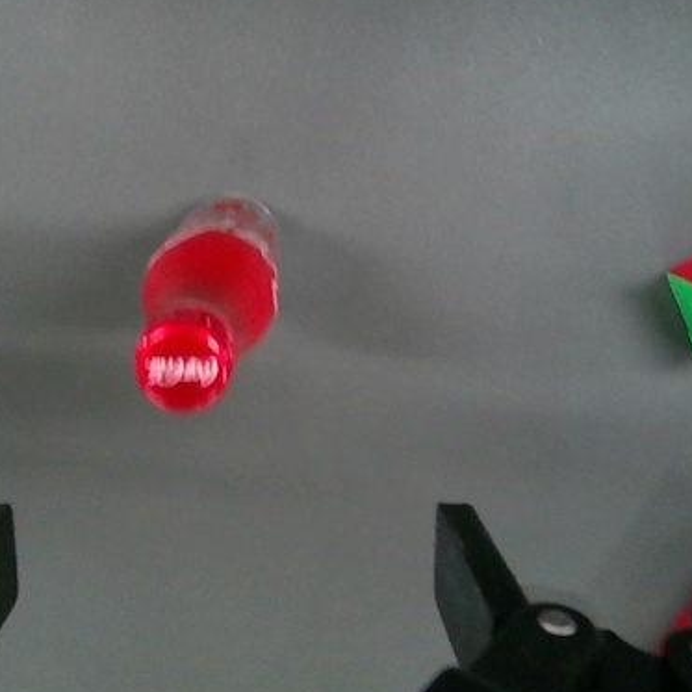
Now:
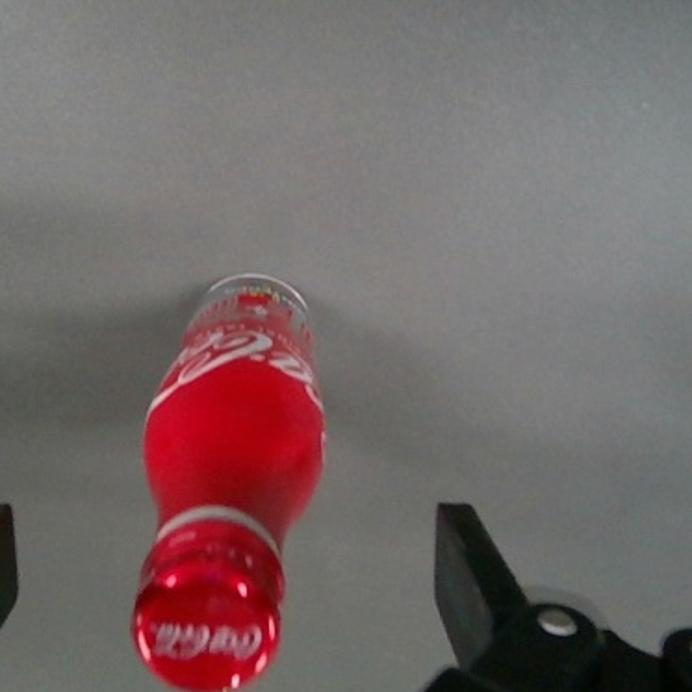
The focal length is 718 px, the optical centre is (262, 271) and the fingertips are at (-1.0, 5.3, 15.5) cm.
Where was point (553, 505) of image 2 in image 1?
[487, 378]
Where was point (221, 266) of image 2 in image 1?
[202, 188]
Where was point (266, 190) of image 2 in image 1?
[236, 124]
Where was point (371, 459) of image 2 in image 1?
[333, 346]
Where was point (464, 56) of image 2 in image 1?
[389, 8]
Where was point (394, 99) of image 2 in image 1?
[335, 45]
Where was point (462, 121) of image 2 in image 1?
[391, 61]
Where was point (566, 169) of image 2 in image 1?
[478, 96]
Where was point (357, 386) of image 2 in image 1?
[316, 284]
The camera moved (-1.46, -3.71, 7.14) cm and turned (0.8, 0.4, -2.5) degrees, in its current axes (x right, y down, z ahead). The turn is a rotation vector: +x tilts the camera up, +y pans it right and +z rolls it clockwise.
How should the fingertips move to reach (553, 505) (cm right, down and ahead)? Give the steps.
In image 1: (487, 378)
Lens distortion: small
Without the rotation = (487, 378) rotated by (-0.8, -0.4, 2.5) degrees = (477, 398)
Disparity in y = 398 - 505 = -107 px
Pixels from centre = 398 - 271 = 127 px
Depth = (focal length * move down - pixels from centre * move ahead) / disparity = (718 * (-3.71) - 127 * 7.14) / (-107) = (-2663.78 - 906.78) / (-107) = -3570.56 / (-107) = 33.4 cm
Right of the camera ≈ 13.7 cm
Down from the camera ≈ 11.0 cm
Offset = (right, down, depth) - fingertips = (13.7, 11.0, 33.4) - (-1.0, 5.3, 15.5) = (14.7, 5.7, 17.9) cm
Between the fingers? no
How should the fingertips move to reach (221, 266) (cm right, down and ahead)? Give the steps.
In image 1: (202, 188)
Lens distortion: small
Without the rotation = (202, 188) rotated by (-0.8, -0.4, 2.5) degrees = (201, 195)
Disparity in y = 195 - 266 = -71 px
Pixels from centre = 195 - 271 = -76 px
Depth = (focal length * move down - pixels from centre * move ahead) / disparity = (718 * (-3.71) - (-76) * 7.14) / (-71) = (-2663.78 - (-542.64)) / (-71) = -2121.14 / (-71) = 29.9 cm
Right of the camera = (x - centre x) * depth / focal length = (221 - 262) * 29.9 / 718 = -1.7 cm
Down from the camera = (y - centre y) * depth / focal length = (266 - 271) * 29.9 / 718 = -0.2 cm
Offset = (right, down, depth) - fingertips = (-1.7, -0.2, 29.9) - (-1.0, 5.3, 15.5) = (-0.7, -5.5, 14.4) cm
Between the fingers? no
